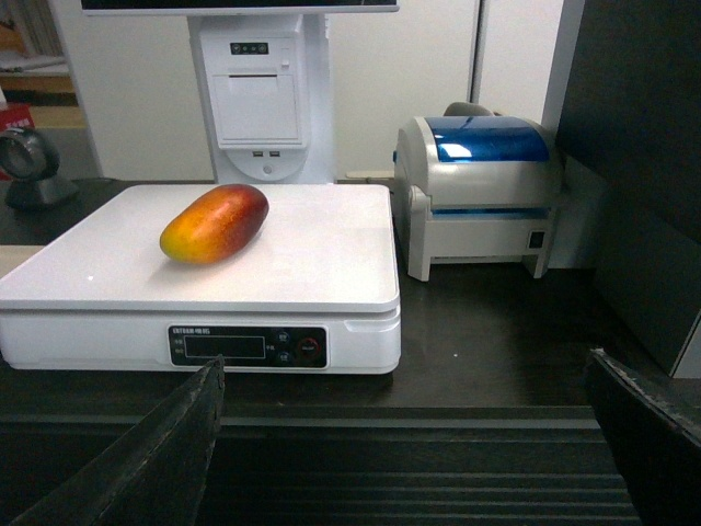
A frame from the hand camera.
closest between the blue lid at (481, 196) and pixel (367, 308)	pixel (367, 308)
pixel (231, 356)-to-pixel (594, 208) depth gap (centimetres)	14.4
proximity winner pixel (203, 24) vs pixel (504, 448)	pixel (504, 448)
